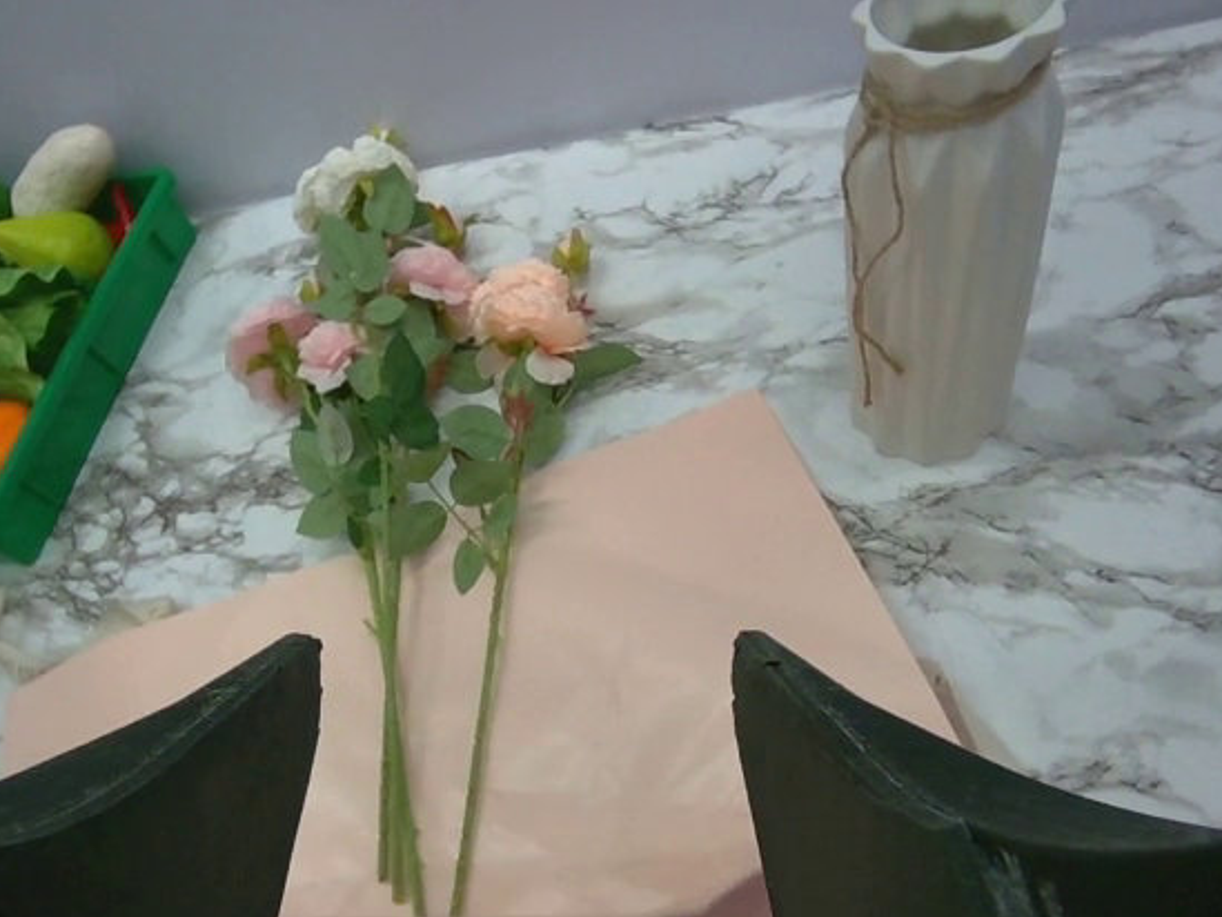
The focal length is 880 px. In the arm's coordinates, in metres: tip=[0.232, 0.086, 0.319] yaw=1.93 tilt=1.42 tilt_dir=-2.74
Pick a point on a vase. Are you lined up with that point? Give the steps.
Vase: pixel (960, 114)
Where the gripper would land if it went straight down: (741, 902)
Gap right in the image ≈ 0.129 m
Gap up in the image ≈ 0.219 m
Image right, in the arm's axes = (cos(yaw), sin(yaw)) = (cos(1.93), sin(1.93)) = (-0.352, 0.936)
Image up, in the arm's axes = (-sin(yaw), cos(yaw)) = (-0.936, -0.352)
Move = gap right * image right + gap up * image up = 0.129 * (-0.352, 0.936) + 0.219 * (-0.936, -0.352) = (-0.250, 0.044) m
Target = tip + move = (0.232, 0.086) + (-0.250, 0.044) = (-0.018, 0.130) m
Length of the move = sqrt((-0.250)^2 + 0.044^2) = 0.254 m
Lined up (within 0.02 m)? 0.254 >= 0.02, so no
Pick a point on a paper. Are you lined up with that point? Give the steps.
Paper: pixel (682, 537)
Where the gripper would land if it went straight down: (741, 902)
Gap right in the image ≈ -0.011 m
Gap up in the image ≈ 0.196 m
Image right, in the arm's axes = (cos(yaw), sin(yaw)) = (cos(1.93), sin(1.93)) = (-0.352, 0.936)
Image up, in the arm's axes = (-sin(yaw), cos(yaw)) = (-0.936, -0.352)
Move = gap right * image right + gap up * image up = -0.011 * (-0.352, 0.936) + 0.196 * (-0.936, -0.352) = (-0.180, -0.079) m
Target = tip + move = (0.232, 0.086) + (-0.180, -0.079) = (0.052, 0.007) m
Length of the move = sqrt((-0.180)^2 + (-0.079)^2) = 0.197 m
Lined up (within 0.02 m)? 0.197 >= 0.02, so no
